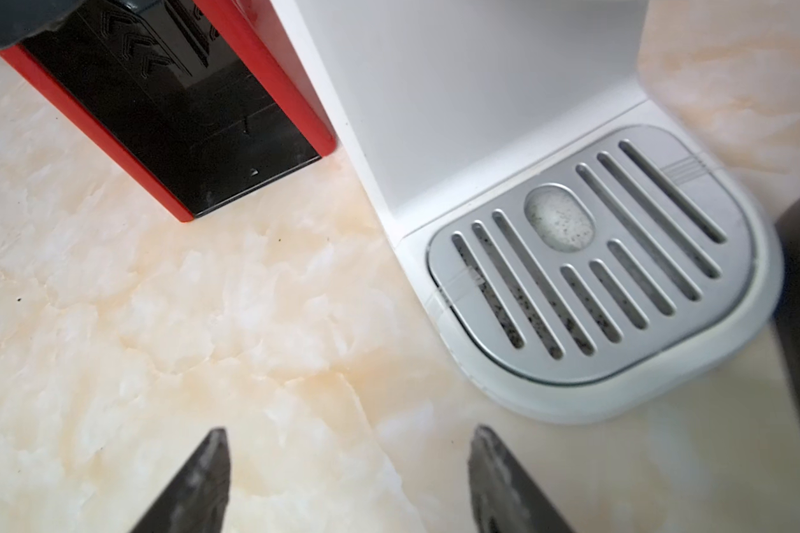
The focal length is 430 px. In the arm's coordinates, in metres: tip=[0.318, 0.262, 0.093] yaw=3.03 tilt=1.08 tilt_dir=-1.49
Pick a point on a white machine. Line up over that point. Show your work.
White machine: at (441, 11)
Spot straight below the gripper: (424, 481)
Error right in the picture ≈ 0.035 m
Error up in the picture ≈ 0.103 m
Picture right, in the arm's axes = (cos(yaw), sin(yaw)) = (cos(3.03), sin(3.03)) = (-0.994, 0.111)
Picture up, in the arm's axes = (-sin(yaw), cos(yaw)) = (-0.111, -0.994)
Move = error right * picture right + error up * picture up = 0.035 * (-0.994, 0.111) + 0.103 * (-0.111, -0.994) = (-0.046, -0.098) m
Target = tip + move = (0.318, 0.262) + (-0.046, -0.098) = (0.272, 0.164) m
Distance to move = sqrt((-0.046)^2 + (-0.098)^2) = 0.108 m
Lined up already (within 0.02 m)? 0.108 >= 0.02, so no
